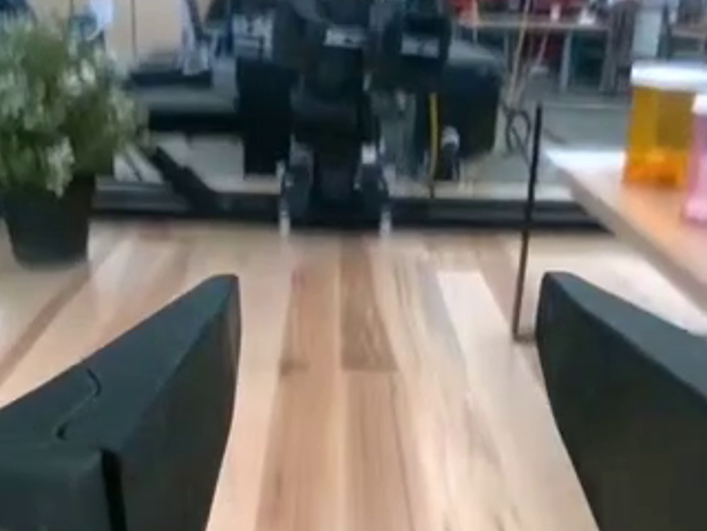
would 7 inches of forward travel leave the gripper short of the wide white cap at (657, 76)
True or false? True.
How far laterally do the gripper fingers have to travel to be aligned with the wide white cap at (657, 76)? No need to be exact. 7 inches right.
